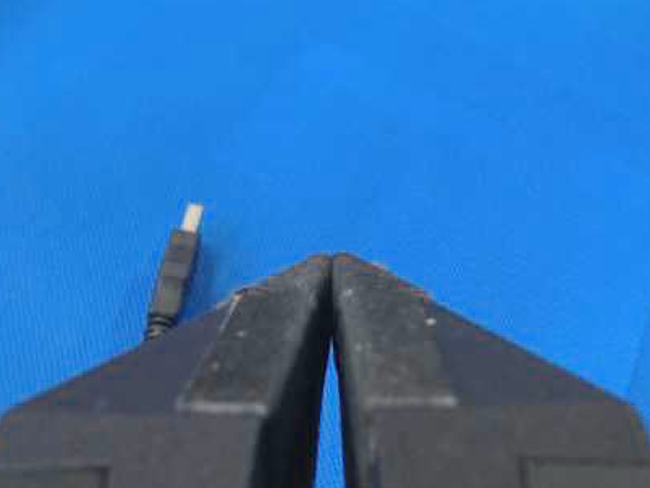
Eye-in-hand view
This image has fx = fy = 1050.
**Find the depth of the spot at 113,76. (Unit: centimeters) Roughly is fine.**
Approximately 33cm.

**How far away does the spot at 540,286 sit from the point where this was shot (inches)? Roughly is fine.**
Approximately 12in.

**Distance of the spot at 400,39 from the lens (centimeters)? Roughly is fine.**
Approximately 37cm.

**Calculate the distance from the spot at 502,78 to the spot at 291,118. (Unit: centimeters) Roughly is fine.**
Approximately 8cm.

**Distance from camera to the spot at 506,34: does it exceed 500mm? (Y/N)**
N.

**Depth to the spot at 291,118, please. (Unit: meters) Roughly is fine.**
Approximately 0.33m.

